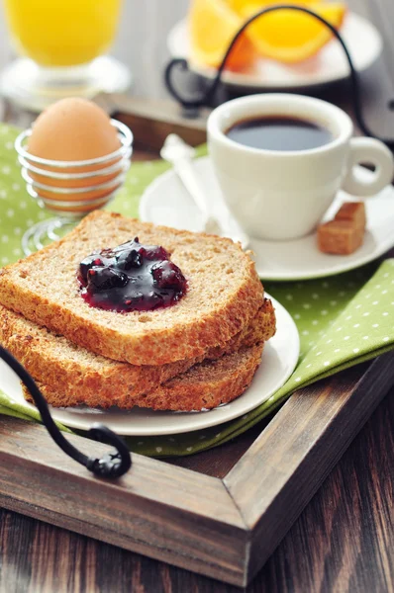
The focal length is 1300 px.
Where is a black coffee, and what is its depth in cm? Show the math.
Location: (279, 133)
Edge pixels: (227, 131), (333, 135)
Size in pixels = sqrt((333 - 227)^2 + (135 - 131)^2) = 106 px
Physical size ≈ 5.4 cm
Distance = focal length * physical size / size in pixels = 1300 * 5.4 / 106 = 66.2 cm
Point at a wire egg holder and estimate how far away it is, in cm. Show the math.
Location: (70, 194)
Edge pixels: (22, 237), (132, 140)
Size in pixels = sqrt((132 - 22)^2 + (237 - 140)^2) = 147 px
Physical size ≈ 7.4 cm
Distance = focal length * physical size / size in pixels = 1300 * 7.4 / 147 = 65.4 cm
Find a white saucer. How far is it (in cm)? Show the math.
Location: (302, 72)
Edge pixels: (173, 56), (381, 50)
Size in pixels = sqrt((381 - 173)^2 + (56 - 50)^2) = 208 px
Physical size ≈ 13.2 cm
Distance = focal length * physical size / size in pixels = 1300 * 13.2 / 208 = 82.5 cm
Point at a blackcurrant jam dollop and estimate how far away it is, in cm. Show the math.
Location: (131, 278)
Edge pixels: (77, 278), (185, 279)
Size in pixels = sqrt((185 - 77)^2 + (279 - 278)^2) = 108 px
Physical size ≈ 4.5 cm
Distance = focal length * physical size / size in pixels = 1300 * 4.5 / 108 = 54.2 cm
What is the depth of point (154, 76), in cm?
87.6
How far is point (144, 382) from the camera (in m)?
0.523
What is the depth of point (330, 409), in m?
0.525
